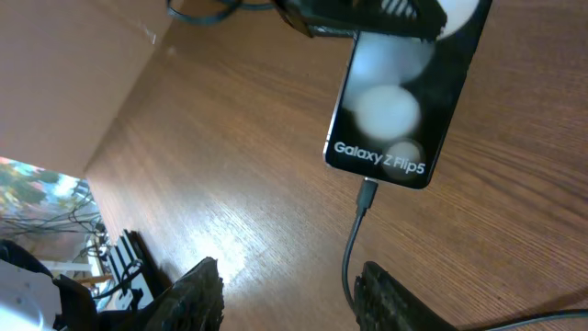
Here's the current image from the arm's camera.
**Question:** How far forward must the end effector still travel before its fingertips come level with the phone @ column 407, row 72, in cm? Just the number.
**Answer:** 12

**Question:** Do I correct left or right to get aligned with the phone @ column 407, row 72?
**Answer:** right

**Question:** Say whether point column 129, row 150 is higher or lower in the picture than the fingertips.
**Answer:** higher

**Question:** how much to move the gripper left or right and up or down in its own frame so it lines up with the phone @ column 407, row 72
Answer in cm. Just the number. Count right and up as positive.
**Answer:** 7, 5

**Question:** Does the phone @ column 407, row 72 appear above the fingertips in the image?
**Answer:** yes

